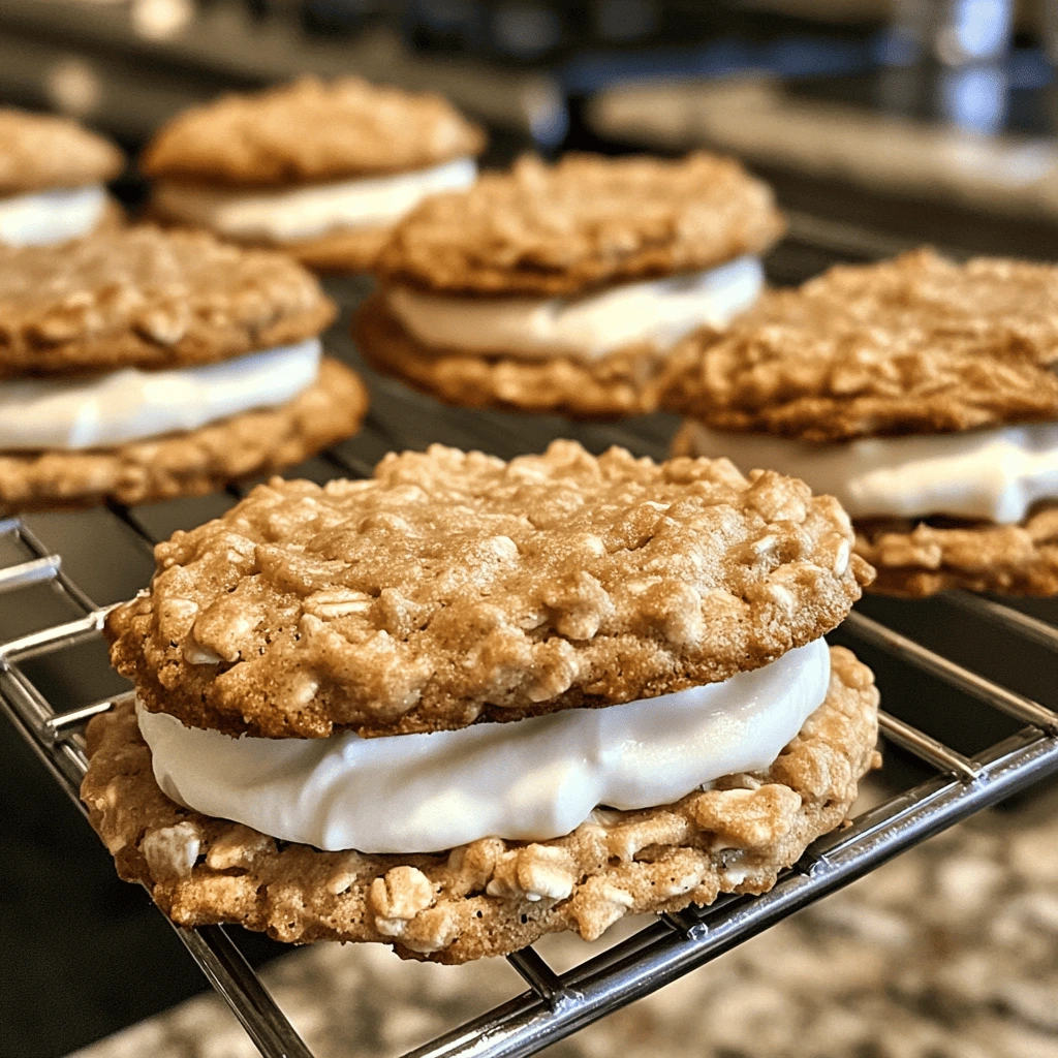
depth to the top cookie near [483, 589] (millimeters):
218
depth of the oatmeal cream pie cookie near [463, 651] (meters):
0.210
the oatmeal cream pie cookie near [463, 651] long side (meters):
0.078
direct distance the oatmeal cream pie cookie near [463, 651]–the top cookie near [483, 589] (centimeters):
1.0
